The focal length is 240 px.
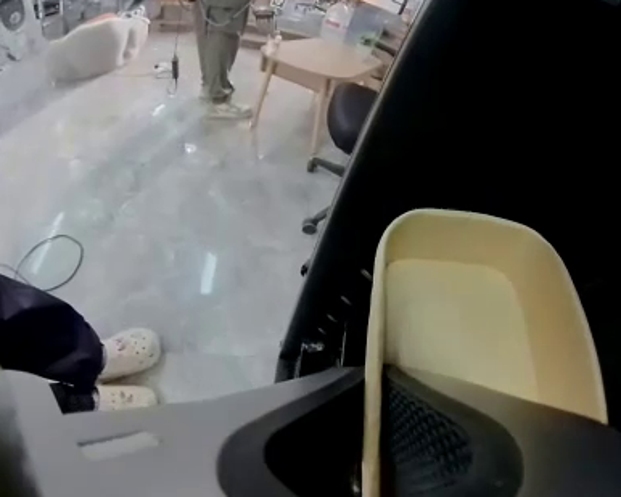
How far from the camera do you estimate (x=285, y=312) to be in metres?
0.813

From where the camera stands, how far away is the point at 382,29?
1605 mm

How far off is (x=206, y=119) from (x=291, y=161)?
23.85 inches

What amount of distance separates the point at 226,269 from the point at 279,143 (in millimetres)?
771

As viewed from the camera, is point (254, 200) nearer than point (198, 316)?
No

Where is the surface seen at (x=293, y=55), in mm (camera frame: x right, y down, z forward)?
(-131, -924, 1027)

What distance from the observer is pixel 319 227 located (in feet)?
3.291

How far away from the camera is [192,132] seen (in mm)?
1255

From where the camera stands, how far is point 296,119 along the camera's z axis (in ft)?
4.833

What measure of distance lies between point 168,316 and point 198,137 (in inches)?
36.50

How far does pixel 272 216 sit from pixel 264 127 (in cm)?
66.7

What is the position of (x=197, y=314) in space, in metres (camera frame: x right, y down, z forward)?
(-0.368, 0.206, 0.776)

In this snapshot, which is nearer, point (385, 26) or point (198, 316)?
point (198, 316)

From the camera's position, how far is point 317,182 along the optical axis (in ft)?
3.841

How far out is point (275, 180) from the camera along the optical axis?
113.6cm

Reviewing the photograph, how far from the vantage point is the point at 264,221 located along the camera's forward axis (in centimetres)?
100.2

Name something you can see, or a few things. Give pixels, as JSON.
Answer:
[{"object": "container", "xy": [488, 311]}]

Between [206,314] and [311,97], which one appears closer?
[206,314]
